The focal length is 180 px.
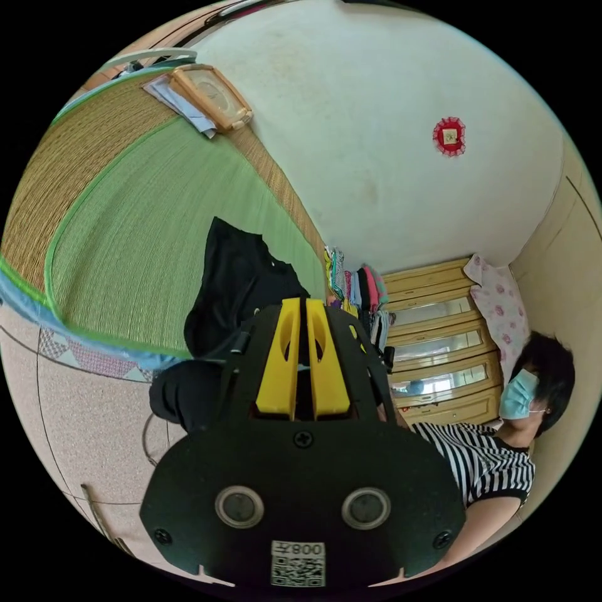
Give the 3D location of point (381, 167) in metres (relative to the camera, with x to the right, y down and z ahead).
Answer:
(0.542, -0.973, 0.946)

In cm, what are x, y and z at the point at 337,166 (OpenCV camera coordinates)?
(22.6, -94.8, 96.8)

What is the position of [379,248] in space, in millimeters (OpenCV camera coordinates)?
(824, -643, 1792)

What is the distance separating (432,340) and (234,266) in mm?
2225

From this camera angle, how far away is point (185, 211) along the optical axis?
1.228ft

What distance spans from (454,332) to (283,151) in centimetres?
247.0

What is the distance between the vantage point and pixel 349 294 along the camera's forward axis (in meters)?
1.848

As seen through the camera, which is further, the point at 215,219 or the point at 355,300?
the point at 355,300

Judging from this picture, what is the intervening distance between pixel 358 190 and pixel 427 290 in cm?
154.7

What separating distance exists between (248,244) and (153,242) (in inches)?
12.79

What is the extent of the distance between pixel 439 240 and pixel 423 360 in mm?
1408

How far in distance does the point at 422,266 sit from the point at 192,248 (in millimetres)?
2593

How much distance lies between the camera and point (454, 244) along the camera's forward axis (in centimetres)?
160.5

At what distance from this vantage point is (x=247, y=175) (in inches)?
25.75

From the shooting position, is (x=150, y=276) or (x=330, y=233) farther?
(x=330, y=233)

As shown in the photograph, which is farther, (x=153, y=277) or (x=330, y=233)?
(x=330, y=233)

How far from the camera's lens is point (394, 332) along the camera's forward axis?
6.559 feet

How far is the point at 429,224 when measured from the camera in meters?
1.408

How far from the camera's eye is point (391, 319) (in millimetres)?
2059

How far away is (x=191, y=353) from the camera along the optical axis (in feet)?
1.103

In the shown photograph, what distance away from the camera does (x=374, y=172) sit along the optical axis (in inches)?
38.85

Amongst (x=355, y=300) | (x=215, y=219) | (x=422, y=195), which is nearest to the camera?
(x=215, y=219)

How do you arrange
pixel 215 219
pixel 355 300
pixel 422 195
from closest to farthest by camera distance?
pixel 215 219 → pixel 422 195 → pixel 355 300
